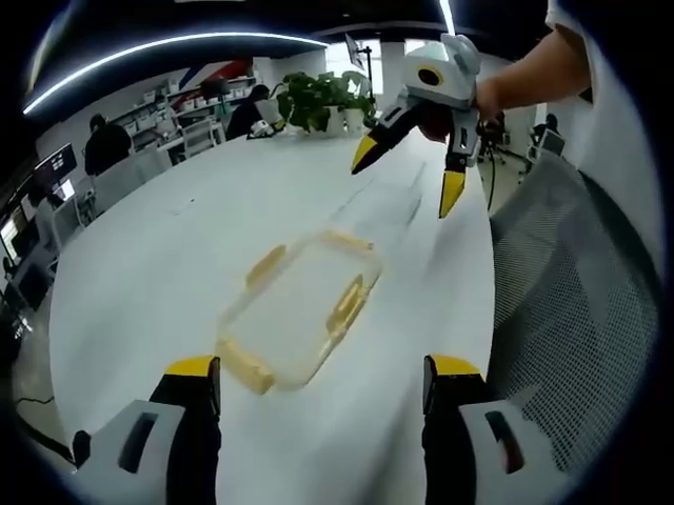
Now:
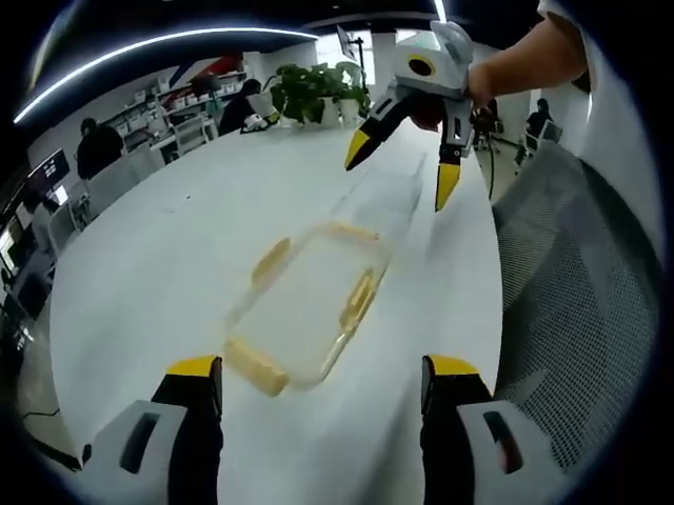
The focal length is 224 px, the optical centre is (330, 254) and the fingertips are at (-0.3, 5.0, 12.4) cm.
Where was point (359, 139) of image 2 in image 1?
[366, 145]
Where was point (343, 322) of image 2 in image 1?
[330, 327]
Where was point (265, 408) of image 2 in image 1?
[255, 407]
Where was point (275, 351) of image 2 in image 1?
[265, 352]
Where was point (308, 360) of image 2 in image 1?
[297, 362]
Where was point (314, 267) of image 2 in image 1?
[307, 274]
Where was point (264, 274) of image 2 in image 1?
[259, 277]
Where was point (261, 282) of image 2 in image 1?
[256, 285]
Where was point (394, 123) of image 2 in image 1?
[402, 131]
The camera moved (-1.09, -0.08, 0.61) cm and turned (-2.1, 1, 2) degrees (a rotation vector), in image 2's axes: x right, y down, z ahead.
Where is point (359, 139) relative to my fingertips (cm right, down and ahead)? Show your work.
Match in image 1: (366, 145)
Lens distortion: too large to triangulate
Depth by eye ≈ 22.2 cm
Right of the camera ≈ 3.2 cm
Down from the camera ≈ -12.7 cm
From the fingertips = (right, down, depth) − fingertips = (3.2, -12.7, 22.2) − (-0.3, 5.0, 12.4) = (3.5, -17.7, 9.8) cm
Is that point where the fingertips would close? no
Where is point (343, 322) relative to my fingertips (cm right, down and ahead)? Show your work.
Match in image 1: (330, 327)
Lens distortion: small
Corrected for the turn = (330, 327) rotated by (2.1, -1, -2) degrees = (328, 318)
Disparity in x = 328 − 343 = -15 px
Pixels from centre = 328 − 330 = -2 px
Depth = (focal length × move right − pixels from centre × move ahead) ÷ disparity = (224 × (-1.09) − (-2) × 0.61) ÷ (-15) = (-244.16 − (-1.22)) ÷ (-15) = -242.94 ÷ (-15) = 16.2 cm
Right of the camera ≈ 1.0 cm
Down from the camera ≈ 5.1 cm
From the fingertips = (right, down, depth) − fingertips = (1.0, 5.1, 16.2) − (-0.3, 5.0, 12.4) = (1.3, 0.1, 3.8) cm
Is that point where the fingertips would close? no
